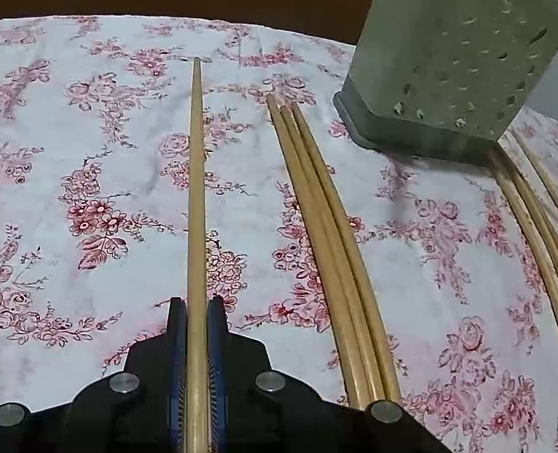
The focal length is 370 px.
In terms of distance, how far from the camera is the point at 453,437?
0.13 meters

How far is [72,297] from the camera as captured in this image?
0.12 meters

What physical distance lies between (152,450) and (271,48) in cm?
29.1

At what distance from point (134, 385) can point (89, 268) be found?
0.234 ft

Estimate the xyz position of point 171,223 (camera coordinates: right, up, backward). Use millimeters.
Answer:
(-45, 1, -152)

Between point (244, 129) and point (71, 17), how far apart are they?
0.681ft

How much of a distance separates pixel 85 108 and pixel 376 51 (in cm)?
17.2

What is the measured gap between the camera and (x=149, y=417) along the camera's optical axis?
0.217ft

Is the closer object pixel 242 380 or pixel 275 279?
pixel 242 380

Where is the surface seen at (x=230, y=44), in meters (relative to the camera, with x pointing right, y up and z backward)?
(-0.033, 0.144, -0.270)

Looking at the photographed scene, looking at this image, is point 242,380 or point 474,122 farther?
point 474,122

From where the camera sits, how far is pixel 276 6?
3.963ft

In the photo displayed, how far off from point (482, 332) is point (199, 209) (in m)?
0.15

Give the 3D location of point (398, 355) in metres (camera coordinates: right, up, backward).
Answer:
(0.051, -0.052, -0.143)

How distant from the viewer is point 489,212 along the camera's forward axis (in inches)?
8.92

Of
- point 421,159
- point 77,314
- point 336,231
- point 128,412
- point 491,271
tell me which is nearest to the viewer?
point 128,412

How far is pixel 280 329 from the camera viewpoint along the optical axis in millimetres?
137

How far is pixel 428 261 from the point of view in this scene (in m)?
0.18

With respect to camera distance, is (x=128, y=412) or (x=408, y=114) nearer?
(x=128, y=412)

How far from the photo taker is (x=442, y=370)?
14.4 cm

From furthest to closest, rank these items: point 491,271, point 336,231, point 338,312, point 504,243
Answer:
point 504,243 → point 491,271 → point 336,231 → point 338,312

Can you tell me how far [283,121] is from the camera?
0.707 ft

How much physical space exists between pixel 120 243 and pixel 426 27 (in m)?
0.18
